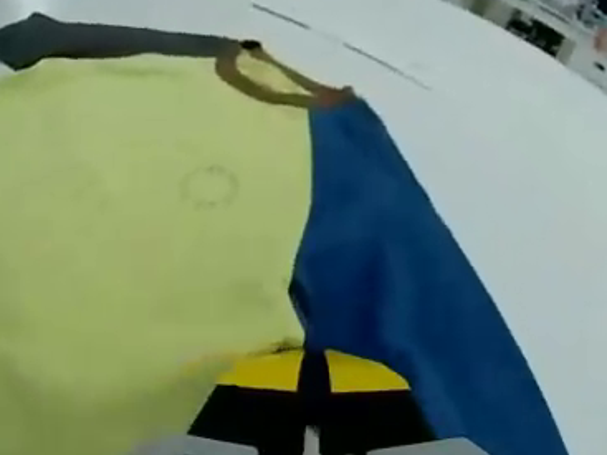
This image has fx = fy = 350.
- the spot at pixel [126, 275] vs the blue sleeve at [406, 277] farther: the blue sleeve at [406, 277]
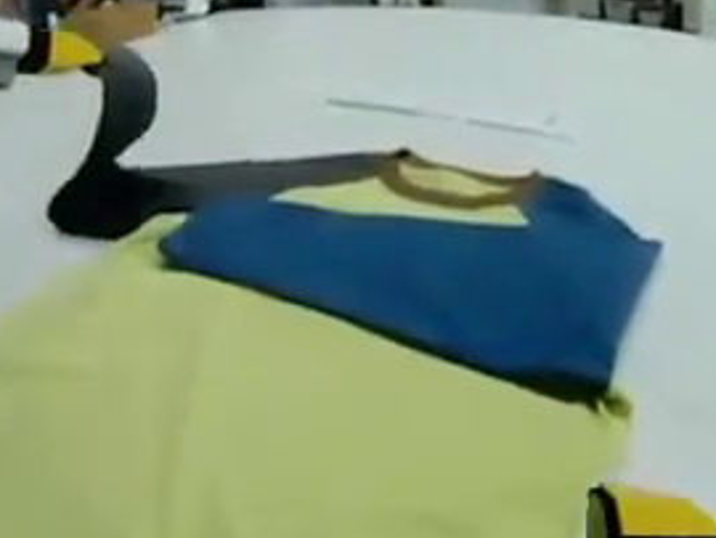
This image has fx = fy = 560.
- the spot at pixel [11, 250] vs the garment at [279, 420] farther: the spot at pixel [11, 250]
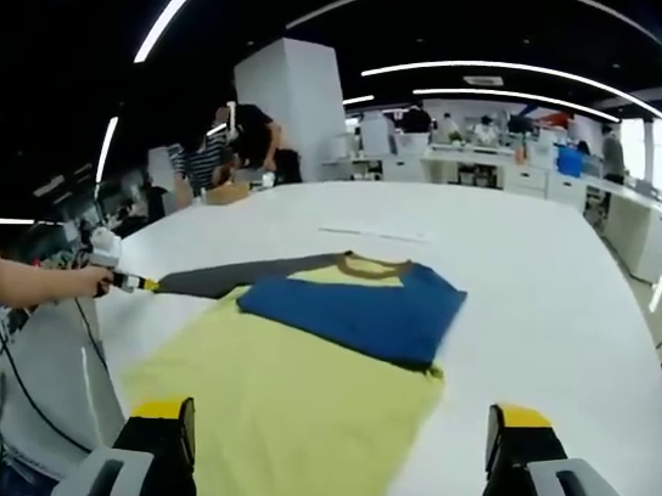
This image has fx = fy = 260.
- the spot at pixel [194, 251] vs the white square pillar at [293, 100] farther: the white square pillar at [293, 100]
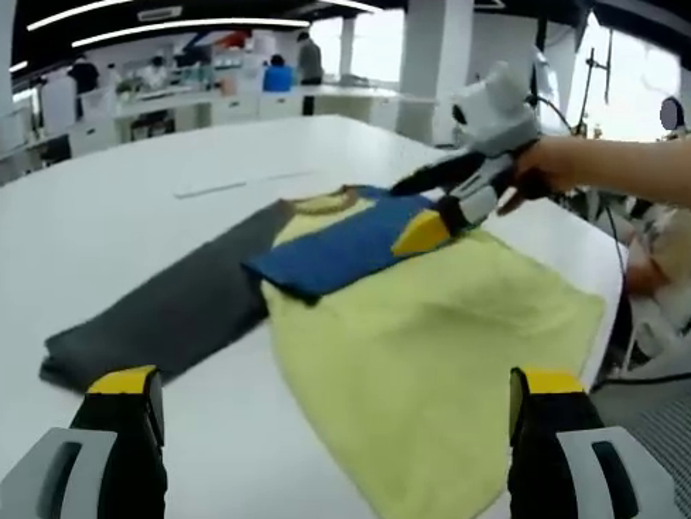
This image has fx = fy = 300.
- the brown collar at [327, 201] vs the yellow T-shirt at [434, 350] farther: the brown collar
